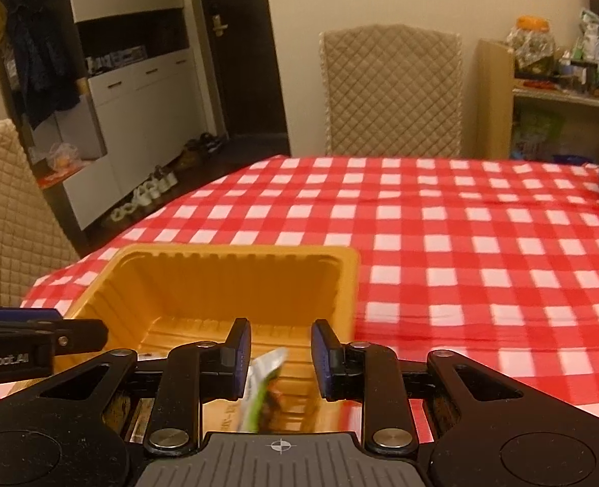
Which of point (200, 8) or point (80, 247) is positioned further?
point (200, 8)

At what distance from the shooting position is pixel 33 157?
192.5cm

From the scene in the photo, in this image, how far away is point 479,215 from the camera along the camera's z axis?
0.427 meters

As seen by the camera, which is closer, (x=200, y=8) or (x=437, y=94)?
(x=437, y=94)

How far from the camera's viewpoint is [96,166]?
2.029 m

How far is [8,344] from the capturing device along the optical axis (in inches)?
4.31

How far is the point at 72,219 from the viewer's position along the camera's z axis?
6.225 feet

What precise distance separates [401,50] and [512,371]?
102.8 cm

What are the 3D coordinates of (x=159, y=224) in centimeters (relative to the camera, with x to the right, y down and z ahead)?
(-19.5, -2.6, 50.7)

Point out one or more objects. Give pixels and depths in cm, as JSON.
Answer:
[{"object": "green packet", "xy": [264, 381], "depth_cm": 24.3}]

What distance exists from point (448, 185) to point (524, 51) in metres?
0.795

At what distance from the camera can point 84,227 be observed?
1.985 metres

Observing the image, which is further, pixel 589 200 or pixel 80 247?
pixel 80 247

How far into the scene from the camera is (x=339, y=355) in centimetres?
10.1

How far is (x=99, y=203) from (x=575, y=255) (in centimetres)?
232.3

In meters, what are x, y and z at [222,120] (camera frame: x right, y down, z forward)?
(-0.685, -1.110, 3.266)

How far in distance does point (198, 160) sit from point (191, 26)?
3.884ft

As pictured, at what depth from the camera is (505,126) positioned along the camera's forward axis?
0.920 meters
